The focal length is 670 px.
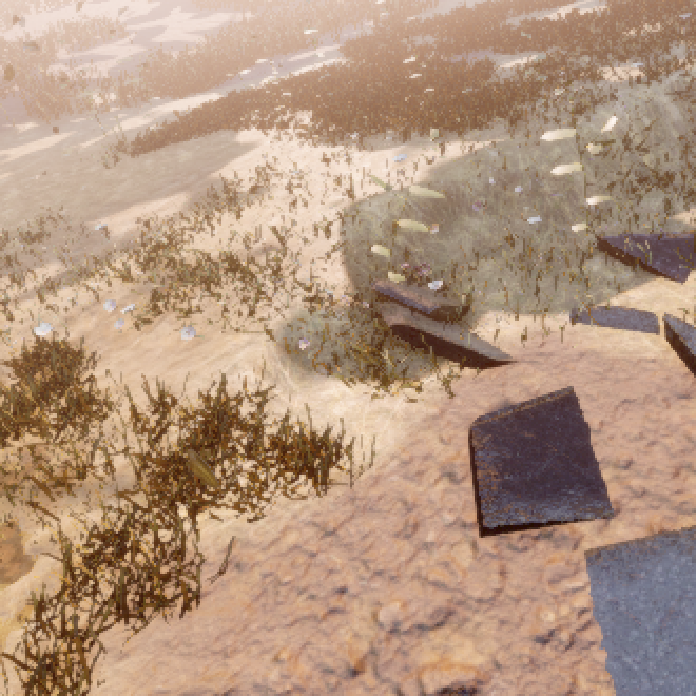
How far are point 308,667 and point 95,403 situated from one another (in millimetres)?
4301

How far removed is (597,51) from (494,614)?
13.3 meters

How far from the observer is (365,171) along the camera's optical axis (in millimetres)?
11743

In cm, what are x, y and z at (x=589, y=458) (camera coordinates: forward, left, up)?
(619, -218, -95)

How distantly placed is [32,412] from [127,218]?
7200 mm

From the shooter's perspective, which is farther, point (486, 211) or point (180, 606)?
point (486, 211)

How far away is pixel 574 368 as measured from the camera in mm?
7290

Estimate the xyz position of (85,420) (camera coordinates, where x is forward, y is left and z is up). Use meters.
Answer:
(8.37, 3.09, -0.79)

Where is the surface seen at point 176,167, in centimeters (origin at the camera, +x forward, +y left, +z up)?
(1646, 424, 454)

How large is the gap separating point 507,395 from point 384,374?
4.42 ft

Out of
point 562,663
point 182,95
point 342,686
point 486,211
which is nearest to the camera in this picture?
point 562,663

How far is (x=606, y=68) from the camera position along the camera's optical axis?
13.3 meters

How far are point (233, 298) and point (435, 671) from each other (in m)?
6.00

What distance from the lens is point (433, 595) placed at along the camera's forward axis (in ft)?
18.2

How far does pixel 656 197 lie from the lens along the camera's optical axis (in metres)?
9.85

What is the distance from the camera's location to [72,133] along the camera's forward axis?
24461mm

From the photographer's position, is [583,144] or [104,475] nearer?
[104,475]

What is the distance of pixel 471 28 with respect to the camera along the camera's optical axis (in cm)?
2085

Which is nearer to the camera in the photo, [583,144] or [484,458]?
[484,458]

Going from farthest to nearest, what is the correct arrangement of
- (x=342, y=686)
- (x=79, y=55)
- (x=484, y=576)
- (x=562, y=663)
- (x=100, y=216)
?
(x=79, y=55)
(x=100, y=216)
(x=484, y=576)
(x=342, y=686)
(x=562, y=663)

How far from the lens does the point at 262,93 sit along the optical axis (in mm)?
20703

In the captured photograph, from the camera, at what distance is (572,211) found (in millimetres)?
10060

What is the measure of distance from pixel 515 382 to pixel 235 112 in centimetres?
1385
